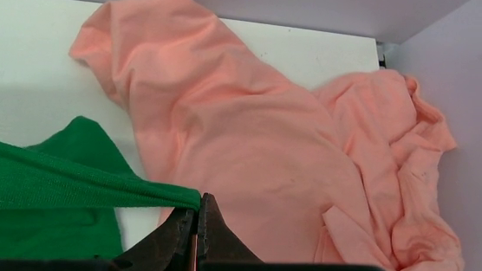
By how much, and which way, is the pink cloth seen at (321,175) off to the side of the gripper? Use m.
right 0.113 m

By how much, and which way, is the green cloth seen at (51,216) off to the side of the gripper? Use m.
left 0.133 m

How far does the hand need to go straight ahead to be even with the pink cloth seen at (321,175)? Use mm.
approx. 125 mm

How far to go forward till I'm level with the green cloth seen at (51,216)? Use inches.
approx. 2.7 in

